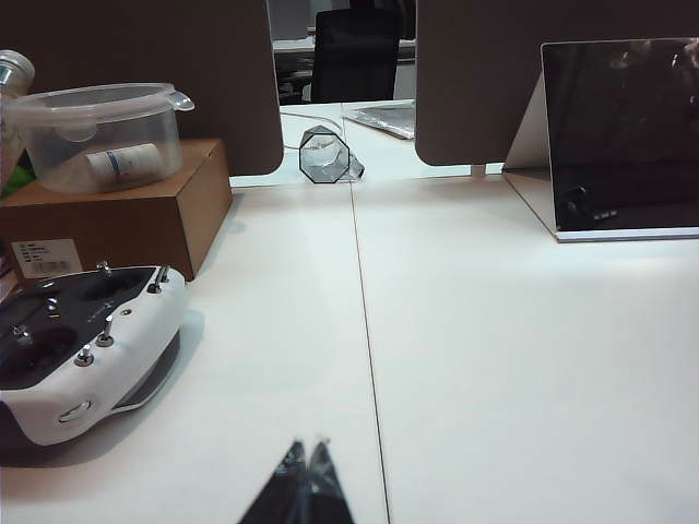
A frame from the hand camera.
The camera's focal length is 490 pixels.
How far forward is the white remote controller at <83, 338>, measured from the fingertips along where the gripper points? 7in
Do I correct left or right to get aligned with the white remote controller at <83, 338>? Left
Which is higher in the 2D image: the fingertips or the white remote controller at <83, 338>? The white remote controller at <83, 338>
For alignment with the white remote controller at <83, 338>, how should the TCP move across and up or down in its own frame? Left by 7in, down by 5in
